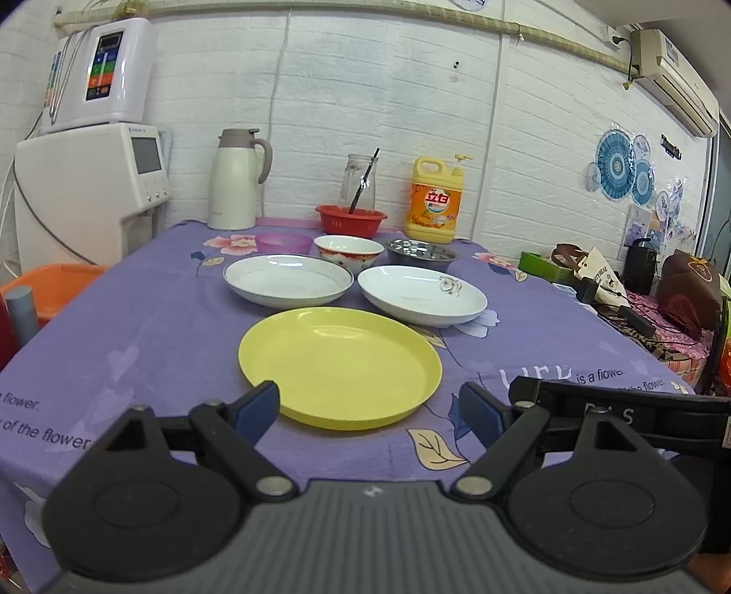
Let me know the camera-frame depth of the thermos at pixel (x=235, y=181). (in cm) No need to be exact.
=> 73 cm
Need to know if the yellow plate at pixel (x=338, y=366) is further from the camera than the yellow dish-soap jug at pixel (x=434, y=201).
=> no
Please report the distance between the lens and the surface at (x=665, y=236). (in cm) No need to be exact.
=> 128 cm
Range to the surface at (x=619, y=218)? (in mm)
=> 1176 mm
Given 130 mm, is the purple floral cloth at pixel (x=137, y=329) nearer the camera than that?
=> no
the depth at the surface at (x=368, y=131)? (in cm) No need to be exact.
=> 87 cm
